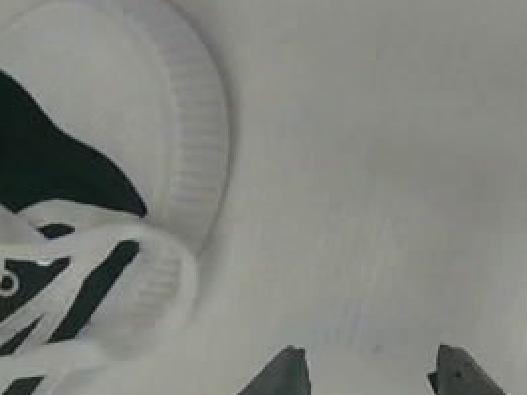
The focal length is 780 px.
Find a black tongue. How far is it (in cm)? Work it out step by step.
Location: (34, 165)
Edge pixels: (7, 206), (66, 134)
Apparent size = √((66 - 7)² + (206 - 134)²) = 93 px
True size ≈ 2.9 cm
Distance = focal length × true size / apparent size = 780 × 2.9 / 93 = 24.3 cm
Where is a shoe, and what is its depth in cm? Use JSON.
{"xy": [26, 255], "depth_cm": 24.3}
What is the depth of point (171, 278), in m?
0.274
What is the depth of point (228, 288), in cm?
28.5
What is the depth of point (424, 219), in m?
0.273
